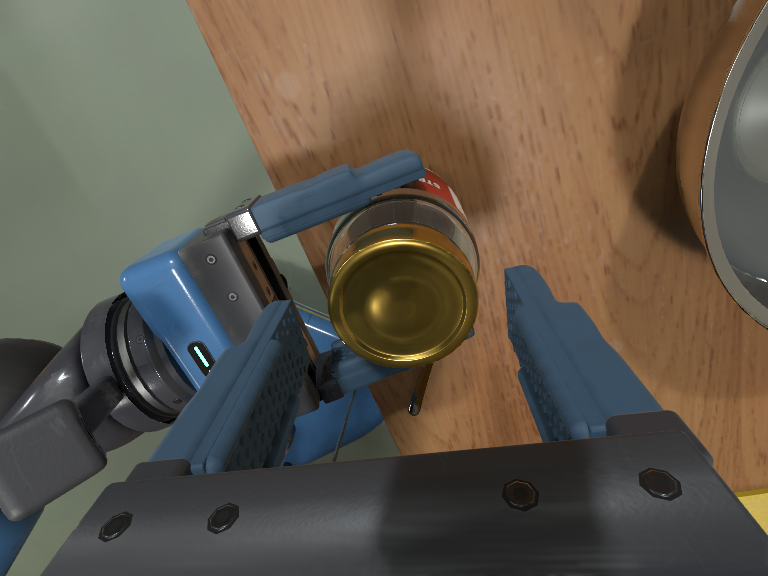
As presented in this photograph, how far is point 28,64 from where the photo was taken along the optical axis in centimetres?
95.6

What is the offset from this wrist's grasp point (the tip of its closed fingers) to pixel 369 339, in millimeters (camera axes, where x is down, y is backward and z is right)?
(10, -15, -12)

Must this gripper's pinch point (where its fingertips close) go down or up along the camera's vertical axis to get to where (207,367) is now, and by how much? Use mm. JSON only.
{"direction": "down", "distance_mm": 25}

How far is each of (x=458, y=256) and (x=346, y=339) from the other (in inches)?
2.21

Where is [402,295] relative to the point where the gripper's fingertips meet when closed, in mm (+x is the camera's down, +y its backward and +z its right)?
(-8, -4, 1)

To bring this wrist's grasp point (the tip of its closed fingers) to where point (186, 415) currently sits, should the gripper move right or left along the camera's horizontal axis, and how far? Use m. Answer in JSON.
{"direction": "left", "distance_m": 0.055}

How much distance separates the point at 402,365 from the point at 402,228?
2.28 inches

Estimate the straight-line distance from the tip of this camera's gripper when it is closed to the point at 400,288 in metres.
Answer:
0.011

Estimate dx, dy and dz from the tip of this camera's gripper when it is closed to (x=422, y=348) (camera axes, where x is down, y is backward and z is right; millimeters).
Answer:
(14, -16, 10)

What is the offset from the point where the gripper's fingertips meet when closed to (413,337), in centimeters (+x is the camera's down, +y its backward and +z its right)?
(1.0, -1.4, 0.6)

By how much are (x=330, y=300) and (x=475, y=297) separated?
0.183ft

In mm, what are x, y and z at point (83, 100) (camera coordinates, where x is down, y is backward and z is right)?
(-453, -985, -725)

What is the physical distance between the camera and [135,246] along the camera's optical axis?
1148mm

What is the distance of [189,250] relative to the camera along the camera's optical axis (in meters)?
0.162

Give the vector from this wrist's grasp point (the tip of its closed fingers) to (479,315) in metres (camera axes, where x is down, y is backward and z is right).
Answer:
(0.008, -0.128, 0.059)

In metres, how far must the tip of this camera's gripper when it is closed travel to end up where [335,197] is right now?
0.058

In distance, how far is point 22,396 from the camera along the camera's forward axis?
0.171m

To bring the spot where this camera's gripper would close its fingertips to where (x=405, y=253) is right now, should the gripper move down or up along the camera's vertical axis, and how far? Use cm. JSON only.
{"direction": "up", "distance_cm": 2.3}

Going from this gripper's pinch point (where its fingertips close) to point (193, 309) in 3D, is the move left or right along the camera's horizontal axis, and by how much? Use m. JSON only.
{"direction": "left", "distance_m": 0.086}

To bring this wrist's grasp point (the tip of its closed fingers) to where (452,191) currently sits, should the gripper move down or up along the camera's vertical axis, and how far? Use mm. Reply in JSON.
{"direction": "up", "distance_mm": 64}
